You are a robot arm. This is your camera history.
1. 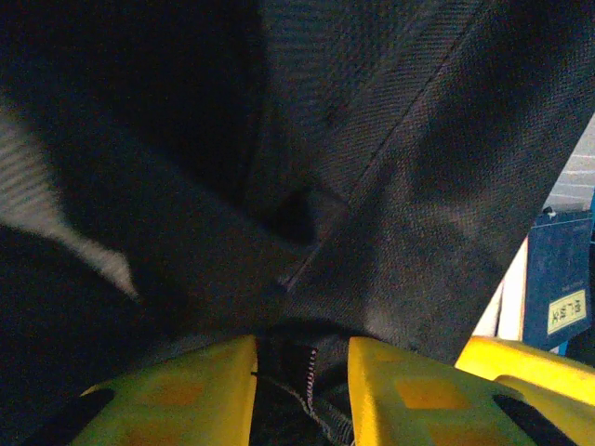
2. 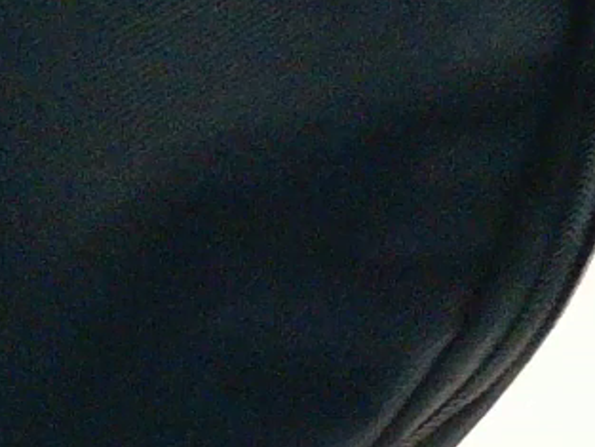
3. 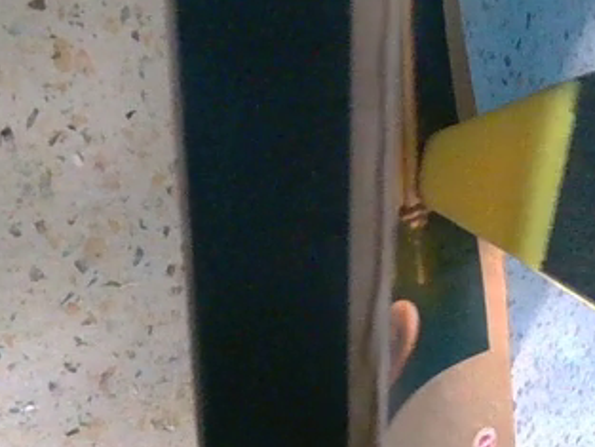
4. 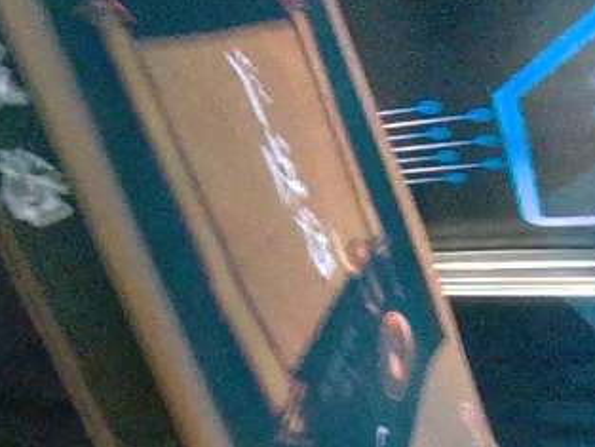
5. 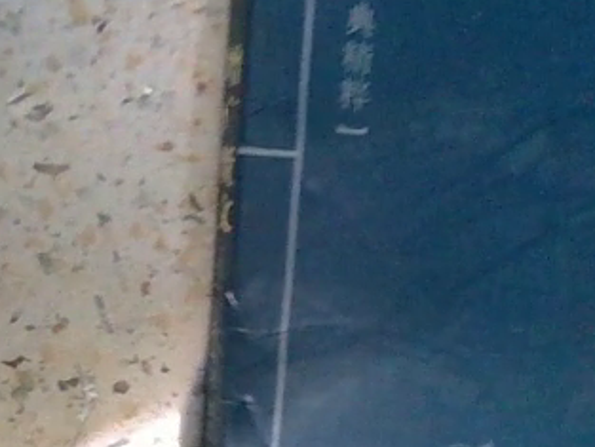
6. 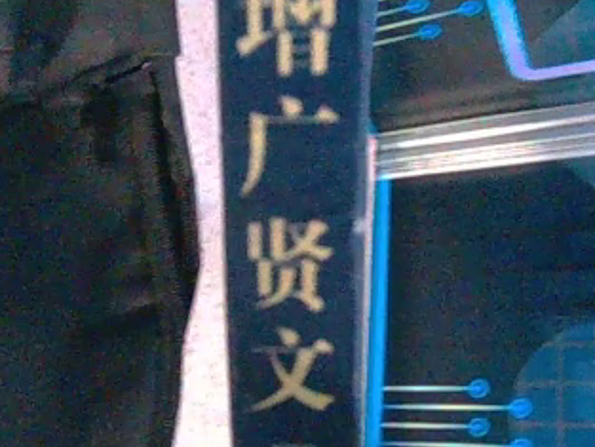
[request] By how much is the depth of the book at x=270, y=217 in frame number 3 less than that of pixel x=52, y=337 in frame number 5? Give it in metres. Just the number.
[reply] 0.054
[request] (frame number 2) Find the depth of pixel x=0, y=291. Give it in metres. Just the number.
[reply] 0.151
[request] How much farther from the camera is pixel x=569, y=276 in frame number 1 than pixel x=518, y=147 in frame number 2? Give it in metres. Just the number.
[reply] 0.175
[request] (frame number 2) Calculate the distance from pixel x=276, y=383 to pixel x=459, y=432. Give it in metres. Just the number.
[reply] 0.058
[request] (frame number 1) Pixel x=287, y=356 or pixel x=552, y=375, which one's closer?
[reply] pixel x=287, y=356
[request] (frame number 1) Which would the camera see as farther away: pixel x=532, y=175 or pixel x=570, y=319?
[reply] pixel x=570, y=319
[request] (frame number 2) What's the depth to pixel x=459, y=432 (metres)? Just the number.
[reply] 0.190
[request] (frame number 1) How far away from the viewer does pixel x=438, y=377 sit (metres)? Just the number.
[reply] 0.069
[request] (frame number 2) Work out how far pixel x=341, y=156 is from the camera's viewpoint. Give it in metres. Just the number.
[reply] 0.174
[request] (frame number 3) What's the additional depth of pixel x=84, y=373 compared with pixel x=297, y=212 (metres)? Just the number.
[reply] 0.084
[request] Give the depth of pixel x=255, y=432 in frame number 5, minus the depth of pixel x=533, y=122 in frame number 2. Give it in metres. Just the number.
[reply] -0.076
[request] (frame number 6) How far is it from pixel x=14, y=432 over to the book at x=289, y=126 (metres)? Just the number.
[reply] 0.207
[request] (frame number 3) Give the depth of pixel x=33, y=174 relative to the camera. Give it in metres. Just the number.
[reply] 0.125
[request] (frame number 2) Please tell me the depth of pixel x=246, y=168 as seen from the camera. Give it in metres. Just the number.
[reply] 0.166
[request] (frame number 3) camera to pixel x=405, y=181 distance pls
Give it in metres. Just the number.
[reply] 0.165
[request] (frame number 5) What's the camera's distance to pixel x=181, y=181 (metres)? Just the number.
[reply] 0.109
